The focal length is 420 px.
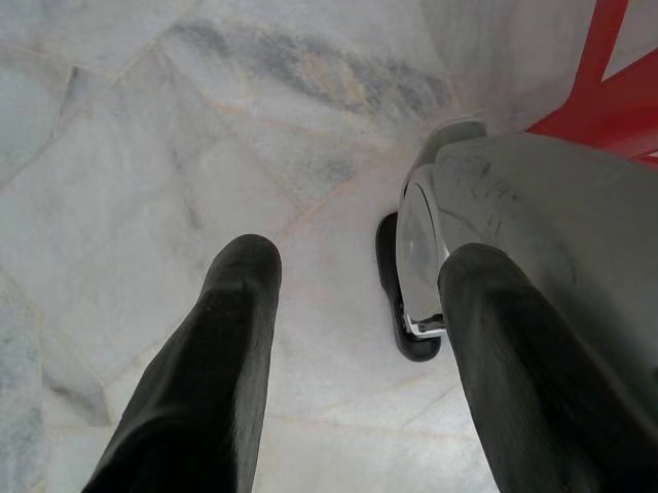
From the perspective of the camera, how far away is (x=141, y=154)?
22.92 inches

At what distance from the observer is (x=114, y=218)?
59.1cm

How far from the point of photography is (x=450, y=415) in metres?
0.575

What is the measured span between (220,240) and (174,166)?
0.122 m

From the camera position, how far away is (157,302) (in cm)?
59.6

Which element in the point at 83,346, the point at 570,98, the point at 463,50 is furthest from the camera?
the point at 83,346

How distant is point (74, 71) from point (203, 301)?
0.665 m

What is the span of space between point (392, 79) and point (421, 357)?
0.376 meters

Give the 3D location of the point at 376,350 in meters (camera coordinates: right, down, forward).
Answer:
(0.062, 0.142, 0.575)

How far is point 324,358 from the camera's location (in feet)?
1.903

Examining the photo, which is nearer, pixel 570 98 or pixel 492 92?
pixel 570 98

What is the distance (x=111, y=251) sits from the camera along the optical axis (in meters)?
0.595

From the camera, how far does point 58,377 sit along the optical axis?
2.000 ft

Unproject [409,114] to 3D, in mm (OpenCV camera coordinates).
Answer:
(103, -178, 554)

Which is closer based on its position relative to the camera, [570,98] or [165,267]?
[570,98]

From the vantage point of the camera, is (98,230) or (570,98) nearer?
(570,98)

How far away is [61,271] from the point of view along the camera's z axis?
602 mm

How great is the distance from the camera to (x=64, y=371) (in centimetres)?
60.9

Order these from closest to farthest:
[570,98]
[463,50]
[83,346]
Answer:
[570,98]
[463,50]
[83,346]

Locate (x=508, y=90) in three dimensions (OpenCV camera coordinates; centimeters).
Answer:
(23.3, -20.8, 54.6)

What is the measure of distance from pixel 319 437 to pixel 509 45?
1.941 ft

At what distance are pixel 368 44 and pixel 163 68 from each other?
283 millimetres

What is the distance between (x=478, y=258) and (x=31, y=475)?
2.591 feet
